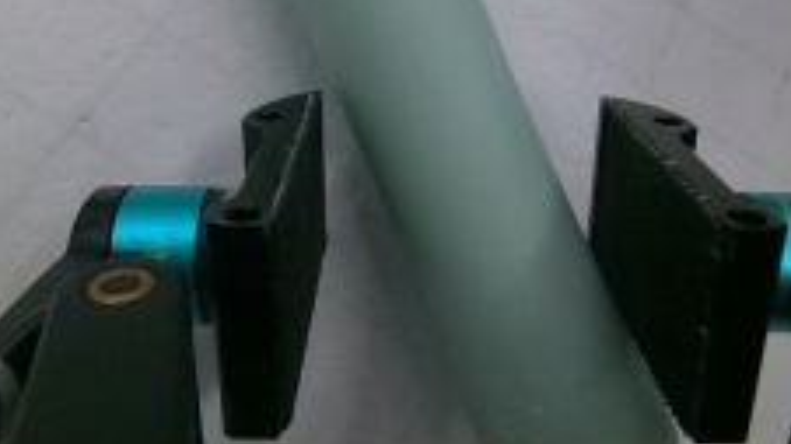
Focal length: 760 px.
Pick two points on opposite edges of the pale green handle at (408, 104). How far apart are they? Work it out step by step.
Actual span ≈ 1.9 cm
Opposite edges: (354, 129), (504, 62)
Span in the image = √((504 - 354)² + (129 - 62)²) = 164 px
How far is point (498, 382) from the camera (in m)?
0.08
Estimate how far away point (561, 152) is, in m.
0.12
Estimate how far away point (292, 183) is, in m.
0.07
